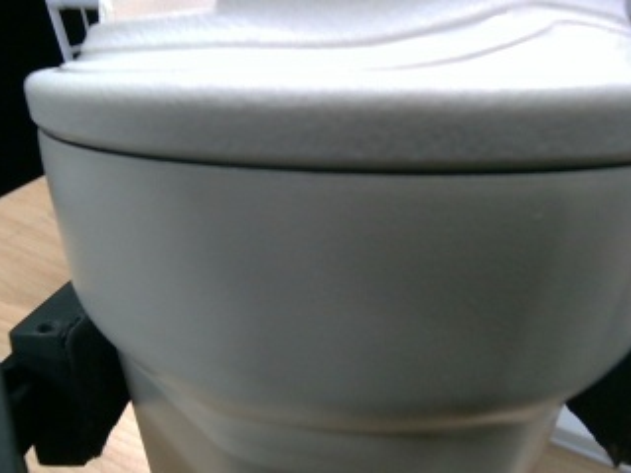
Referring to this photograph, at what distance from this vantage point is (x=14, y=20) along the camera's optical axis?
890 mm

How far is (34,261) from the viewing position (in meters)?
0.34

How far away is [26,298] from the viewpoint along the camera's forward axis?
0.983 feet

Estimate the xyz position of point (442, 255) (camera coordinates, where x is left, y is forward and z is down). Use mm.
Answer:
(-13, 44, 2)

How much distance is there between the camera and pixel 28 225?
1.222ft

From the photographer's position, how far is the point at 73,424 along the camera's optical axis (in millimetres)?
69

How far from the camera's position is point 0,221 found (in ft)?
1.24

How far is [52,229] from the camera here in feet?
1.21

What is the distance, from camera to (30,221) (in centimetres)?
37.8

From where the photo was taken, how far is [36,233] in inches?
14.32
